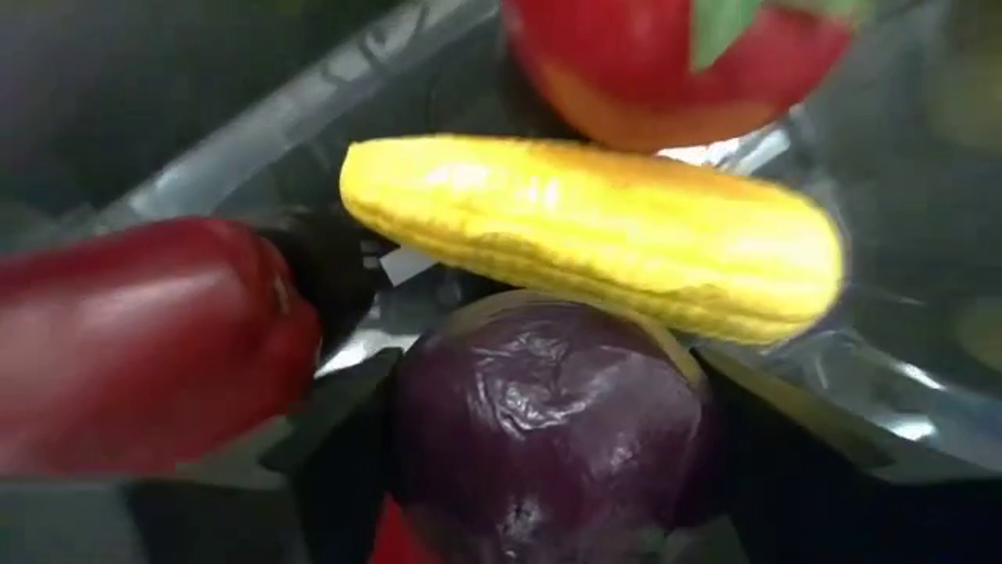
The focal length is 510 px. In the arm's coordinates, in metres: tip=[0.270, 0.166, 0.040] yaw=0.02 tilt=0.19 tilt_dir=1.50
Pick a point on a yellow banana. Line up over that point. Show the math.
Yellow banana: pixel (603, 235)
Where the gripper would land: (550, 374)
Offset right in the picture ≈ 0.012 m
Offset up in the picture ≈ 0.029 m
Picture right, in the arm's axes = (cos(yaw), sin(yaw)) = (cos(0.02), sin(0.02)) = (1.000, 0.020)
Picture up, in the arm's axes = (-sin(yaw), cos(yaw)) = (-0.020, 1.000)
Move = offset right × picture right + offset up × picture up = 0.012 × (1.000, 0.020) + 0.029 × (-0.020, 1.000) = (0.011, 0.029) m
New position = tip + move = (0.270, 0.166) + (0.011, 0.029) = (0.281, 0.195) m
Length of the move = √(0.011² + 0.029²) = 0.031 m
Already lined up (within 0.02 m)? 0.031 ≥ 0.02, so no
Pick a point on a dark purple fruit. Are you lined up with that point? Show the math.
Dark purple fruit: pixel (548, 423)
Where the gripper would land: (550, 374)
Offset right in the picture ≈ -0.004 m
Offset up in the picture ≈ 0.004 m
Picture right, in the arm's axes = (cos(yaw), sin(yaw)) = (cos(0.02), sin(0.02)) = (1.000, 0.020)
Picture up, in the arm's axes = (-sin(yaw), cos(yaw)) = (-0.020, 1.000)
Move = offset right × picture right + offset up × picture up = -0.004 × (1.000, 0.020) + 0.004 × (-0.020, 1.000) = (-0.004, 0.004) m
New position = tip + move = (0.270, 0.166) + (-0.004, 0.004) = (0.266, 0.170) m
Length of the move = √((-0.004)² + 0.004²) = 0.006 m
Lined up (within 0.02 m)? 0.006 < 0.02, so yes
